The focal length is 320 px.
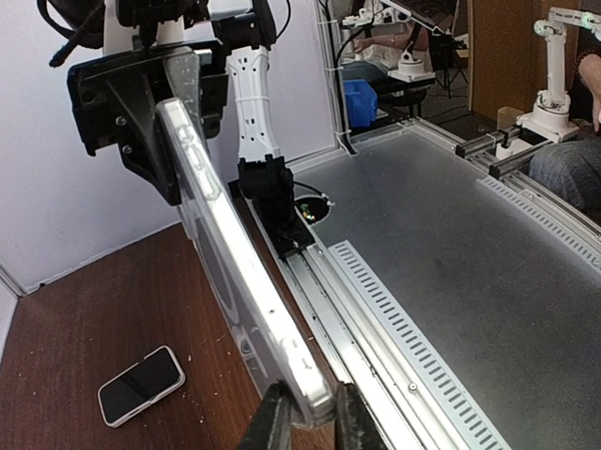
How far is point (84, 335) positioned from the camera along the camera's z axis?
1.581 feet

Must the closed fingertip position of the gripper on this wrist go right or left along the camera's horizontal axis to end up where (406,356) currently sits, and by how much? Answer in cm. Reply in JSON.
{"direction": "right", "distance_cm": 12.3}

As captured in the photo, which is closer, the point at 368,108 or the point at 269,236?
the point at 269,236

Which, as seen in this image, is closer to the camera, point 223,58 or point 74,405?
point 223,58

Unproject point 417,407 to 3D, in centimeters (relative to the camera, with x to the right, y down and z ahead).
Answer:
(12.7, 20.4, 31.9)

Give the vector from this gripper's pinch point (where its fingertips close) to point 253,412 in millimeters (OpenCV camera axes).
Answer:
(-71, 172, 257)

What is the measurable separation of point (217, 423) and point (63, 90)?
2.212 feet

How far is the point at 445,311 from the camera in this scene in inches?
16.05

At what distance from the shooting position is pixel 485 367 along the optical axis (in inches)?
13.10

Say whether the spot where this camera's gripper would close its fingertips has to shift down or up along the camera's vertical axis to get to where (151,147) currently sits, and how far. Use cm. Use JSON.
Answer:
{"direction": "up", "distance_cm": 9.3}

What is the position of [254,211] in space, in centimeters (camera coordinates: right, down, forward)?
(-11.7, -4.9, 66.4)

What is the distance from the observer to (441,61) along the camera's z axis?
11.022ft

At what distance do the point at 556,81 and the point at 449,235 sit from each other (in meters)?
0.605

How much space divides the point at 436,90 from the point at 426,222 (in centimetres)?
341.9

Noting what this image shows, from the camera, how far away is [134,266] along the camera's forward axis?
23.93 inches

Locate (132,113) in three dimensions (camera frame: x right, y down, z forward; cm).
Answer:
(-8.6, -5.9, 13.0)

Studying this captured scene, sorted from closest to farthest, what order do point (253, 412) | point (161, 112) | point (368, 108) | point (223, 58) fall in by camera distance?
point (161, 112) < point (223, 58) < point (253, 412) < point (368, 108)

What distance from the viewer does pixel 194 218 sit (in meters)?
0.122

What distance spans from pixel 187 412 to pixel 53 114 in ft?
2.075

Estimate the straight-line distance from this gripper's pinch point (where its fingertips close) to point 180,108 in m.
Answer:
0.127

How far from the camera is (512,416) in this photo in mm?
276

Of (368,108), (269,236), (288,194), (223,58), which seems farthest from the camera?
(368,108)

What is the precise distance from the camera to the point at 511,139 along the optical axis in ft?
2.344

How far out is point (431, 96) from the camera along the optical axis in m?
3.141

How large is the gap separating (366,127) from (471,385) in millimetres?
770

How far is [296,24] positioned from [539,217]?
64.4 centimetres

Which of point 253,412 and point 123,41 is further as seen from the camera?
point 253,412
